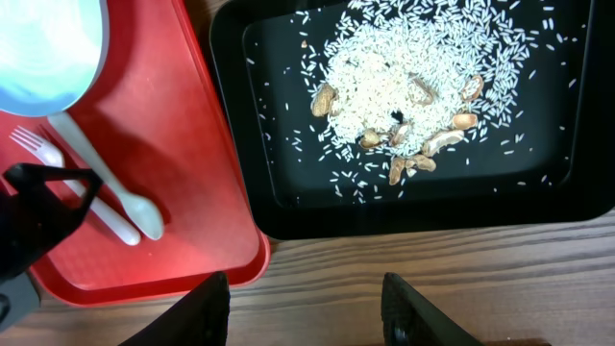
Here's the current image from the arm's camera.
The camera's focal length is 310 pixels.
Tell me the sideways offset of the white plastic utensil @ (x=141, y=210) relative to the end effector.
Answer:
16.5 cm left
How far is it, along the gripper's heading, from the fingertips to the black tray @ (x=452, y=200)?
Answer:
Approximately 16.2 cm
In the left-right direction, how far is the black tray @ (x=452, y=200) from the fingers?
Answer:
12.6 cm right
